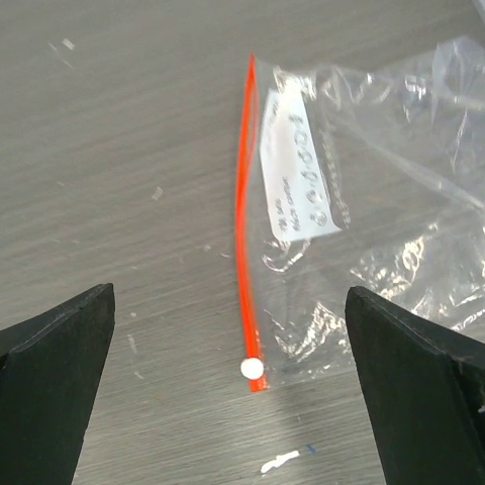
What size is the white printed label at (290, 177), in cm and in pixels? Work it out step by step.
Actual size ≈ 13.3 cm
Endpoints: (267, 95), (308, 239)
Size in the image = √((308 − 267)² + (239 − 95)²) = 150 px
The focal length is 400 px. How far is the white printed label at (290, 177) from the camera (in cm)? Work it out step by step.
Depth = focal length × actual size ÷ size in the image = 400 × 13.3 ÷ 150 = 35.5 cm
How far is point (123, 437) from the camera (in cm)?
32.2
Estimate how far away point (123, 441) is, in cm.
32.2
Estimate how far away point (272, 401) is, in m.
0.31
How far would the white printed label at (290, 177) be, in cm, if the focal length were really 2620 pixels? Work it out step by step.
Depth = focal length × actual size ÷ size in the image = 2620 × 13.3 ÷ 150 = 232.3 cm
